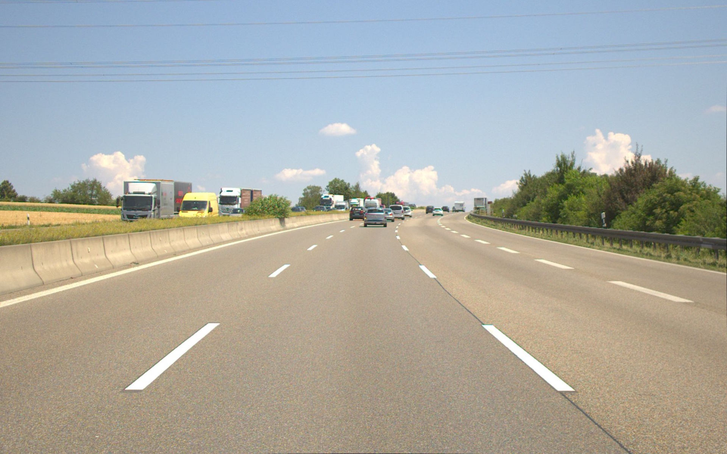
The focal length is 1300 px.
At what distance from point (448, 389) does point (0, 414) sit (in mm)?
3723

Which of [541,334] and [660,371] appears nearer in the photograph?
[660,371]

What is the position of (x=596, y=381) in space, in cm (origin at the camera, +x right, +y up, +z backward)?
(212, -142, -1169)

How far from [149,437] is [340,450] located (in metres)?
1.33

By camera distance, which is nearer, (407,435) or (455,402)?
(407,435)

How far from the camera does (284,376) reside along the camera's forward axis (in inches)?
467

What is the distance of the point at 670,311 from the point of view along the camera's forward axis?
19.8 m

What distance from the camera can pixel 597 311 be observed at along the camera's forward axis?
65.1ft

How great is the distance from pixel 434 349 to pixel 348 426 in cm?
519

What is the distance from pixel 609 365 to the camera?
1295cm

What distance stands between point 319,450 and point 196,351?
5.64 meters

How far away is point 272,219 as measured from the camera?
7547 centimetres

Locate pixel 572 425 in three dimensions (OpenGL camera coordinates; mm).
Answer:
(1513, -1447, -9285)

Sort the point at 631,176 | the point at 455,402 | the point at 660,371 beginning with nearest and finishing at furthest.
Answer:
the point at 455,402 < the point at 660,371 < the point at 631,176

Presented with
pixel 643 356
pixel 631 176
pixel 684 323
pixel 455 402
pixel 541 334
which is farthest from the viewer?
pixel 631 176

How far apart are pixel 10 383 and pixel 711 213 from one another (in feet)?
139

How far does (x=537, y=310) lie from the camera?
1990cm

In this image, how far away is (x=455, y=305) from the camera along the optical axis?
20801 millimetres

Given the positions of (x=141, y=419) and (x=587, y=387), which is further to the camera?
(x=587, y=387)

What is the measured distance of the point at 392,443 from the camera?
849 centimetres

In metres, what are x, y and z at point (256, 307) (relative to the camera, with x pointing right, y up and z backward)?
(-1.60, -1.30, -19.86)

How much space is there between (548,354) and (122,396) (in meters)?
5.26

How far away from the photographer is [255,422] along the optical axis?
9.28m
